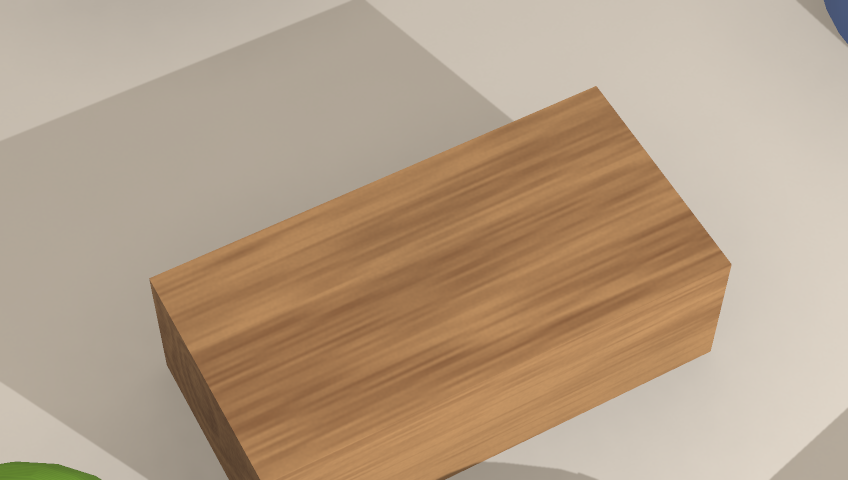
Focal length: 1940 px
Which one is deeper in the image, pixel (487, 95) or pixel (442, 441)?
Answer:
Pixel (487, 95)
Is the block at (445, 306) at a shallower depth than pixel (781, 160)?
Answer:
Yes
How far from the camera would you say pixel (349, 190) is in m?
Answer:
0.437 m
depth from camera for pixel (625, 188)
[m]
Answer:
0.397 m
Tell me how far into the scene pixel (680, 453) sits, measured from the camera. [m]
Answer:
0.400 m
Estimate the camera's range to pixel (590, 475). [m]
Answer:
0.397 m
